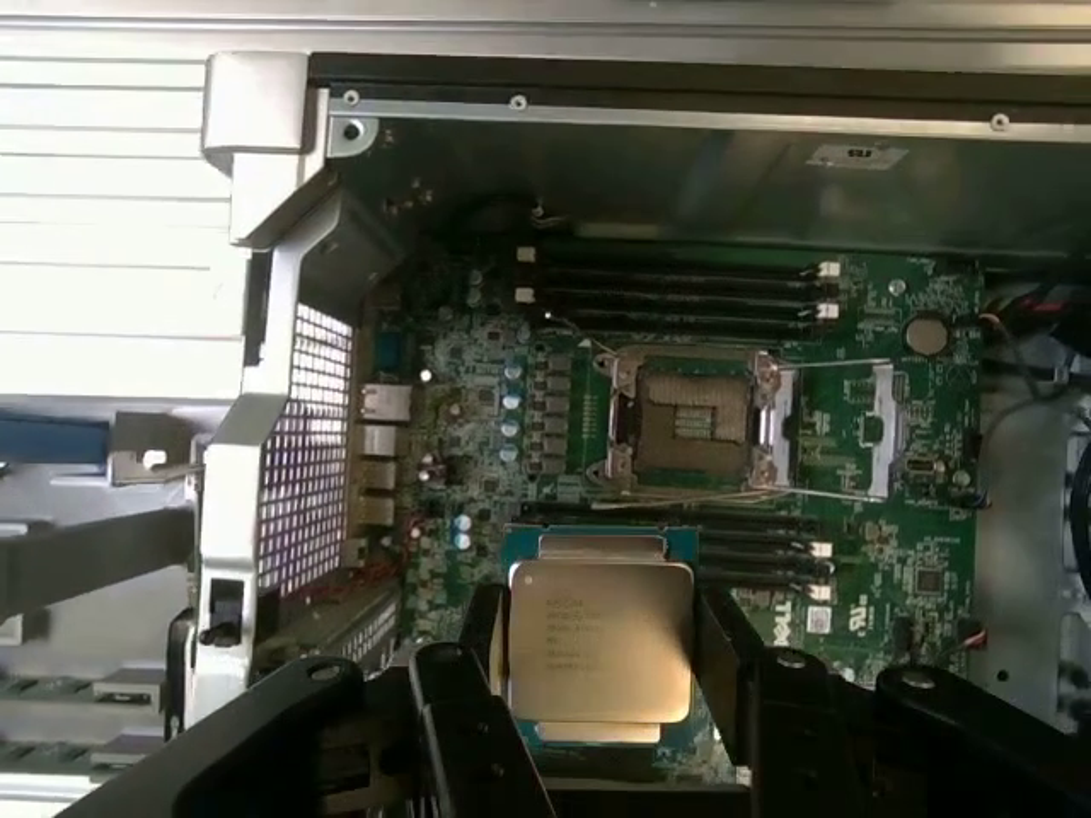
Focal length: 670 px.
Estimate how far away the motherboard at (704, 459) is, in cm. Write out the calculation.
Actual span ≈ 30.6 cm
Edge pixels: (358, 442), (976, 474)
Span in pixels = √((976 − 358)² + (474 − 442)²) = 619 px
Depth = focal length × actual span / span in pixels = 670 × 30.6 / 619 = 33.1 cm
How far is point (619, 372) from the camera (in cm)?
33.8
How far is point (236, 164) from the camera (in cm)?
20.4
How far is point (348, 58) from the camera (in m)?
0.199
